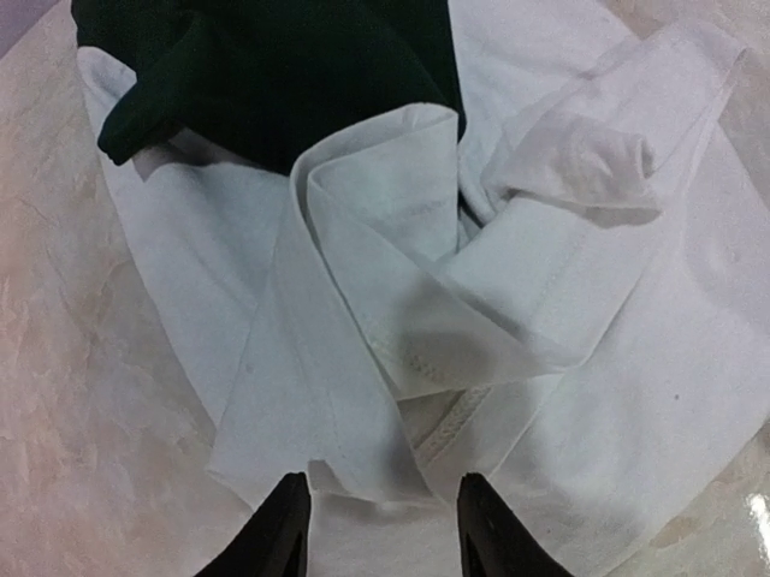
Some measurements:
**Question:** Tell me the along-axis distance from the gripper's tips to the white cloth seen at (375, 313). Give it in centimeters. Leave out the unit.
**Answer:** 3.2

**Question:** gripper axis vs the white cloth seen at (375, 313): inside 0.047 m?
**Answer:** Yes.

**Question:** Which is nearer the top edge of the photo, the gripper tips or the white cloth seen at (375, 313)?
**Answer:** The white cloth seen at (375, 313).

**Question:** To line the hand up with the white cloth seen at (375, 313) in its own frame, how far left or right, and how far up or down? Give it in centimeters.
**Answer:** left by 0.2, up by 3.4

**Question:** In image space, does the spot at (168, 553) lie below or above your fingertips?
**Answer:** Below.

